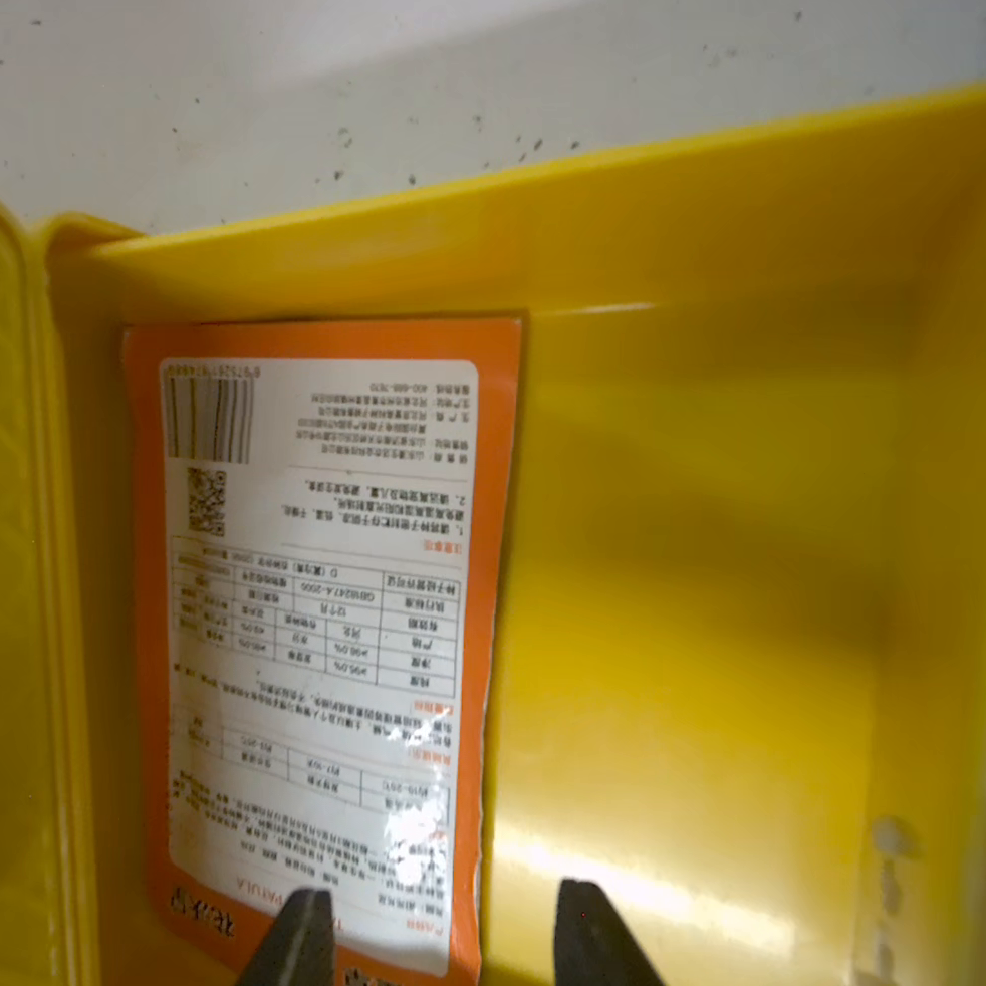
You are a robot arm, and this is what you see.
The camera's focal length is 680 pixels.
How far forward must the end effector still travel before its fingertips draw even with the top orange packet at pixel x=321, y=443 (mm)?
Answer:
96 mm.
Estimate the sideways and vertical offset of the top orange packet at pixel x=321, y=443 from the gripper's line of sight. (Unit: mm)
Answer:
30 mm left, then 33 mm up.
